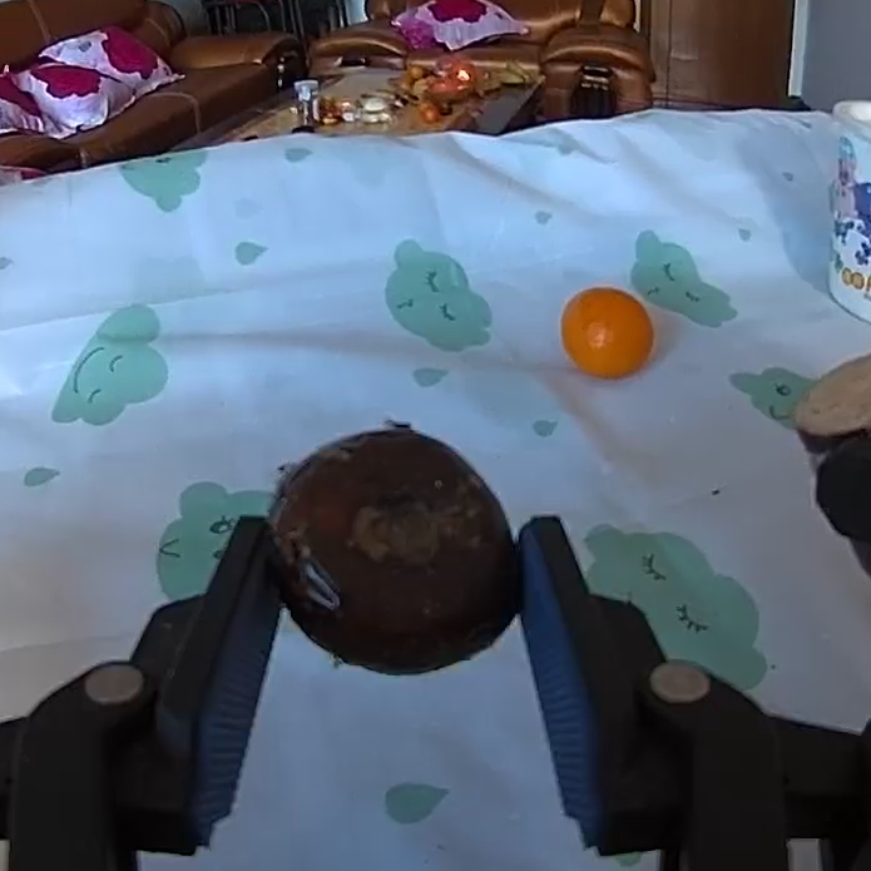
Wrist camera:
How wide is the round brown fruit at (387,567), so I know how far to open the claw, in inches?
1.4 inches
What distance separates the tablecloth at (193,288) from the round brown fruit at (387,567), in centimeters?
25.8 centimeters
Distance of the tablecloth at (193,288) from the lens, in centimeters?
33.6 centimeters
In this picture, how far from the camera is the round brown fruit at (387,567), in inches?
4.0 inches
